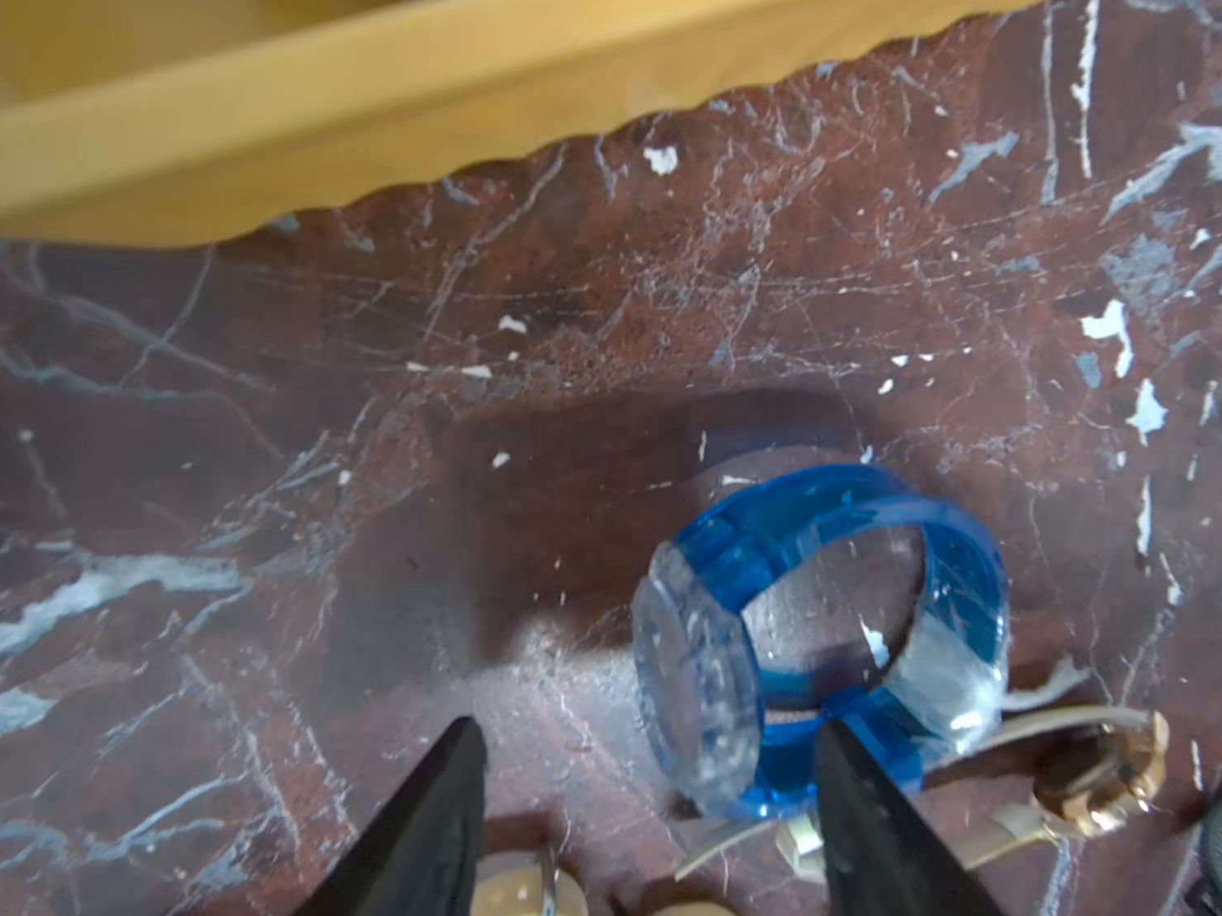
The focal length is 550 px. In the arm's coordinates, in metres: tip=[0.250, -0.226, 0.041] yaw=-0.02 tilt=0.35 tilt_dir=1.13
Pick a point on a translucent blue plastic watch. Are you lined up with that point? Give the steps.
Translucent blue plastic watch: at (737, 764)
Going straight down, the gripper lands at: (649, 726)
Error right in the image ≈ 0.014 m
Error up in the image ≈ -0.002 m
Image right, in the arm's axes = (cos(yaw), sin(yaw)) = (cos(-0.02), sin(-0.02)) = (1.000, -0.020)
Image up, in the arm's axes = (-sin(yaw), cos(yaw)) = (0.020, 1.000)
Move = error right * image right + error up * image up = 0.014 * (1.000, -0.020) + (-0.002) * (0.020, 1.000) = (0.014, -0.002) m
New position = tip + move = (0.250, -0.226) + (0.014, -0.002) = (0.264, -0.228) m
Length of the move = sqrt(0.014^2 + (-0.002)^2) = 0.014 m
Lined up (within 0.02 m)? 0.014 < 0.02, so yes
